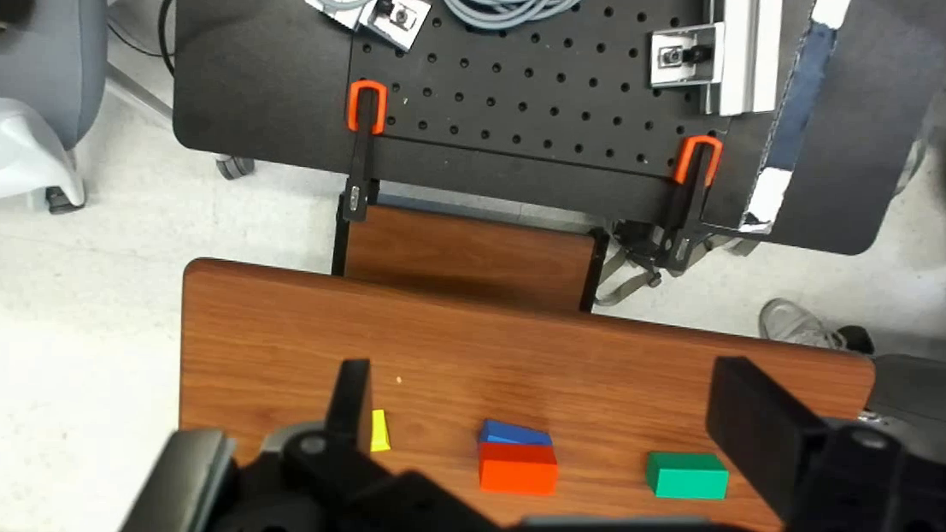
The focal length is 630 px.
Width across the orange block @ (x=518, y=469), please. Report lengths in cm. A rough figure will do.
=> It's about 4 centimeters across.
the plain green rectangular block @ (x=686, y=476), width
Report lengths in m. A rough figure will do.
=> My estimate is 0.04 meters.
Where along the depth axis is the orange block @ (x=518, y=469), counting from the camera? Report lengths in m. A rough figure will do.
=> The orange block @ (x=518, y=469) sits about 0.52 meters away.
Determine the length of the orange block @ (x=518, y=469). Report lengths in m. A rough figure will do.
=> Looks like 0.07 meters.
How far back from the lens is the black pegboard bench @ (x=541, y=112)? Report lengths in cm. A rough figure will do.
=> I'd estimate 49 centimeters.
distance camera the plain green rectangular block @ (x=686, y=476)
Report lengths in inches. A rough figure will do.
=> Looks like 21 inches.
